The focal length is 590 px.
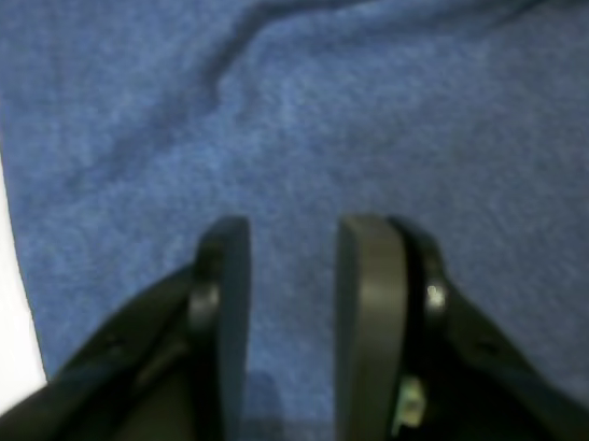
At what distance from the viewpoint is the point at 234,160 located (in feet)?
0.698

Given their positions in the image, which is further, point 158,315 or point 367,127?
point 367,127

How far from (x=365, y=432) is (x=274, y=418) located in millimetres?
98

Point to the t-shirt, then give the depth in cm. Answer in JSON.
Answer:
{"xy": [499, 169], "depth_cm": 21.4}

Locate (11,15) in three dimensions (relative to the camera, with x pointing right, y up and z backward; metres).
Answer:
(-0.104, 0.074, -0.229)

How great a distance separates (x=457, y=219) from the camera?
20.8cm

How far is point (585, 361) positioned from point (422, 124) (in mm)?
102

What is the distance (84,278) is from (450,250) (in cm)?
12.6

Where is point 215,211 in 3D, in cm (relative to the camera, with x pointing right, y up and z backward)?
(-2.7, 0.3, -20.7)

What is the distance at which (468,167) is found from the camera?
214mm

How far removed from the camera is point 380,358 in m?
0.090

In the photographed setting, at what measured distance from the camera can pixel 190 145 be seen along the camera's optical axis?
0.214 meters

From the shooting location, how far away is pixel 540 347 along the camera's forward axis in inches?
7.61

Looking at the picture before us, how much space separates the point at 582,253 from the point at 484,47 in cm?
8.5

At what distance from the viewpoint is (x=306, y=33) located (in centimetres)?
22.7

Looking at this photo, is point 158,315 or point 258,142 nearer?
point 158,315

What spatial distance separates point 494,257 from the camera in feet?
0.669
